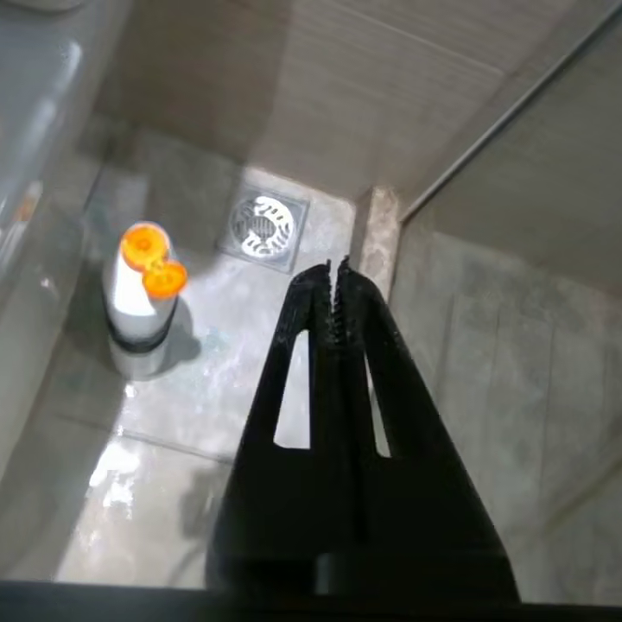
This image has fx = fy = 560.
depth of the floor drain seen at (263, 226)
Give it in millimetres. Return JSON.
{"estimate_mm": 704}

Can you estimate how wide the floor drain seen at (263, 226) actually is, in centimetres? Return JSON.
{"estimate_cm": 9.4}

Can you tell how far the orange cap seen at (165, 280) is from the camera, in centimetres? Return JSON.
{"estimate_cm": 38.0}

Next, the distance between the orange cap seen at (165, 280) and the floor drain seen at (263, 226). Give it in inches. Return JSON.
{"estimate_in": 13.4}

